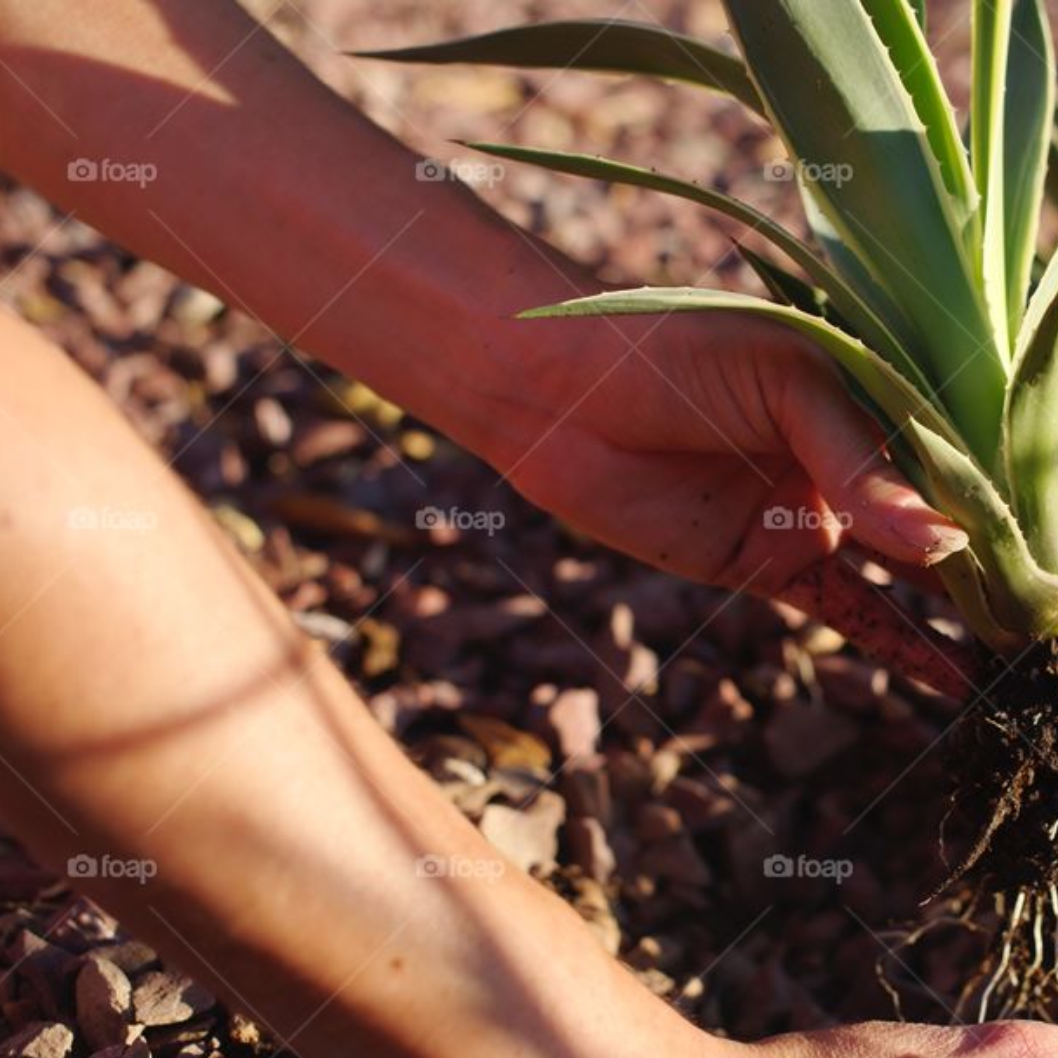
> Could you estimate how far the green leaf @ (736, 213) is from the camera, in millimeters? Leave out the unit.
616
